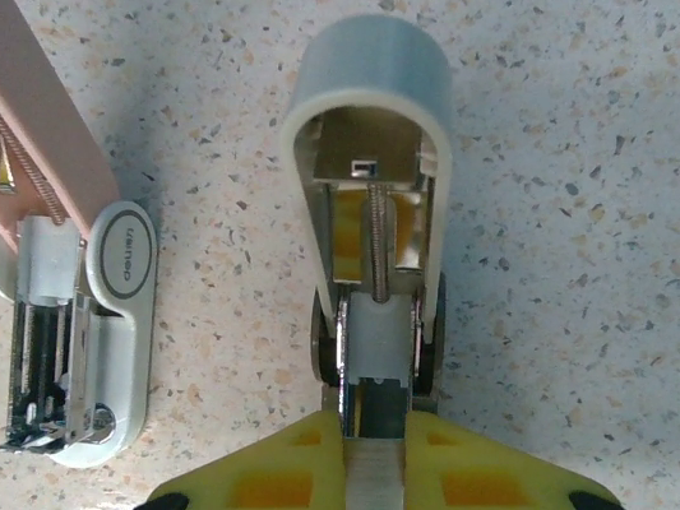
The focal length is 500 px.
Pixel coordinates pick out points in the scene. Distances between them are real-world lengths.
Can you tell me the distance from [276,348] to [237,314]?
0.013m

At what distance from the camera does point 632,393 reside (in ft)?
0.377

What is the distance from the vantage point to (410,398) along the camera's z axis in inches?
4.02

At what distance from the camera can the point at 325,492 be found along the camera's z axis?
0.064 m

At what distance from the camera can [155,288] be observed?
133mm

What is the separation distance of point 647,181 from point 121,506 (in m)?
0.157

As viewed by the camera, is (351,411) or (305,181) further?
(351,411)

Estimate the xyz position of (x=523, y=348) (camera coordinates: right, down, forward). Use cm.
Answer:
(4.5, 2.3, 11.9)

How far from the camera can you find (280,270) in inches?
5.08

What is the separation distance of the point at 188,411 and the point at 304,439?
2.45 inches

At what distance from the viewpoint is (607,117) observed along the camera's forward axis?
0.118m

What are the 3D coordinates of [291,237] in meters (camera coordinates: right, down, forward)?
(-0.012, -0.004, 0.129)

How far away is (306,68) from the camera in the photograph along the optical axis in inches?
2.39

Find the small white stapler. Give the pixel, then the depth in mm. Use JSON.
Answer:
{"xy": [105, 314], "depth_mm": 125}

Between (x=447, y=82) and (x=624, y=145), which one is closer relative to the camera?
(x=447, y=82)

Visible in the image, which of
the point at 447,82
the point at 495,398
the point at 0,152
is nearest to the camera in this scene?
the point at 447,82

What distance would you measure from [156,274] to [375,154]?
8.9cm

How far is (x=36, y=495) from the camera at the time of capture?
0.137 meters
